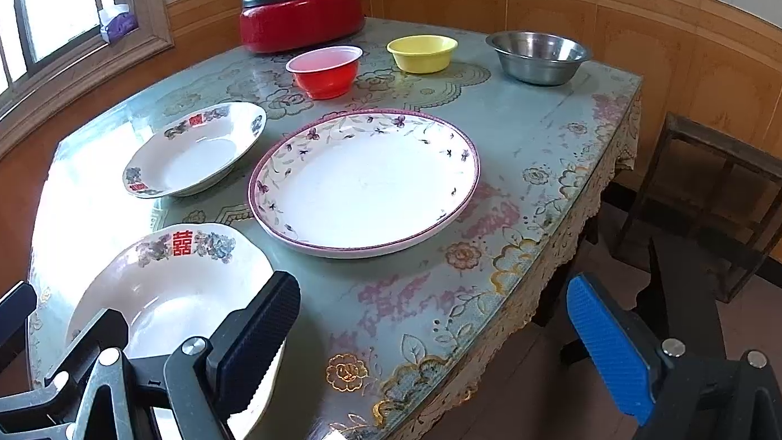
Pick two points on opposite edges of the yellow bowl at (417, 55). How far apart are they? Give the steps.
Actual span ≈ 9.5 cm
Edge pixels: (392, 54), (451, 54)
Apparent span = 451 - 392 = 59 px
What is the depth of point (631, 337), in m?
0.071
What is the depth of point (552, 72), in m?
0.477
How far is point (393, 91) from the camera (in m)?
0.501
